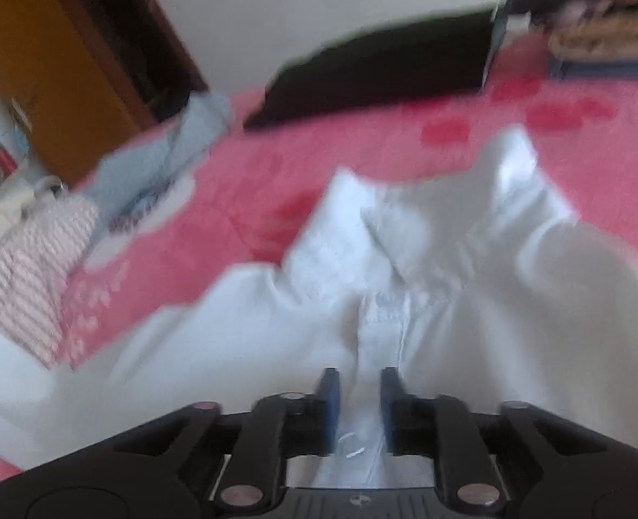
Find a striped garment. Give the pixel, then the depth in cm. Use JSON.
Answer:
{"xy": [27, 267], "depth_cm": 35.3}

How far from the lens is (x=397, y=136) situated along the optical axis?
32.2 centimetres

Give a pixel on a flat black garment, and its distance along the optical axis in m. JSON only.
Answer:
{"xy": [381, 66], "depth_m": 0.396}

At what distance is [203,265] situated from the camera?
311mm

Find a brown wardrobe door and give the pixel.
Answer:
[38, 72]

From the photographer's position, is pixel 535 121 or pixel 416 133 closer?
pixel 535 121

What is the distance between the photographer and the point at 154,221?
44.0 cm

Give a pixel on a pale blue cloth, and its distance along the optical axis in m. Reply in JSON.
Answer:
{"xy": [169, 153], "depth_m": 0.514}

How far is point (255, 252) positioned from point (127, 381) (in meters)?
0.129

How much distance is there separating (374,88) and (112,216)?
0.387 metres

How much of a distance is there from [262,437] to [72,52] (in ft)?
7.468

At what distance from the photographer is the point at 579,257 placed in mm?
132

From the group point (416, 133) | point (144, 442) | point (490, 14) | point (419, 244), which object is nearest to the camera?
point (144, 442)

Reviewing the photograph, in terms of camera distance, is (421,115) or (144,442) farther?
(421,115)

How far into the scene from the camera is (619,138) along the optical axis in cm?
19.8

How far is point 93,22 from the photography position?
5.584 feet

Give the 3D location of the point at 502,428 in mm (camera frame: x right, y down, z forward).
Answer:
(39, 36, 74)

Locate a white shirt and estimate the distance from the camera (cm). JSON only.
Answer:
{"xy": [555, 311], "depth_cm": 12.8}

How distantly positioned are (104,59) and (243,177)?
2063 mm

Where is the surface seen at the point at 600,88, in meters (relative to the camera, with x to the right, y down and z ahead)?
(0.221, -0.142, 0.244)

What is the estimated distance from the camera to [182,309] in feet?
0.800

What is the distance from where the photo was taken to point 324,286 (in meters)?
0.206
